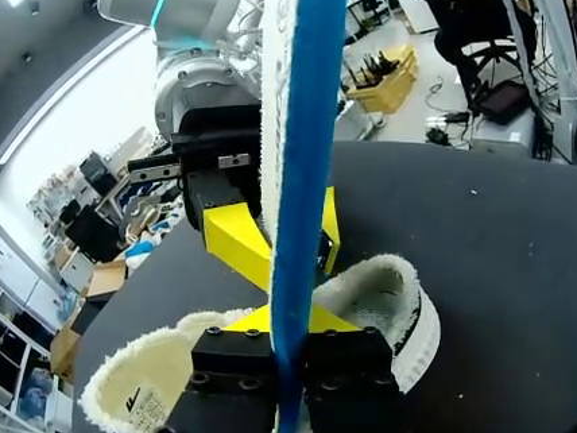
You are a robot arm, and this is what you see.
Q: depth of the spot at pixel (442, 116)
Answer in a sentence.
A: The distance from the camera to the spot at pixel (442, 116) is 5.1 feet.
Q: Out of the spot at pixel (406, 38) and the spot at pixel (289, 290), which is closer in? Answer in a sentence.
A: Of the spot at pixel (406, 38) and the spot at pixel (289, 290), nearest the camera position is the spot at pixel (289, 290).
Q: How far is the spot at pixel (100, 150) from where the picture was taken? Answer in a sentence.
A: In this image, the depth of the spot at pixel (100, 150) is roughly 12.1 feet.
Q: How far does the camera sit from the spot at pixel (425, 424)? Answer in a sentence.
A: Looking through the camera, the spot at pixel (425, 424) is about 0.4 feet away.
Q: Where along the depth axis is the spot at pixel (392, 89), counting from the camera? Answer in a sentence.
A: The estimated depth of the spot at pixel (392, 89) from the camera is 6.4 feet.
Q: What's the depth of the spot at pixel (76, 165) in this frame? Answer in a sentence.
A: The spot at pixel (76, 165) sits 11.5 feet from the camera.
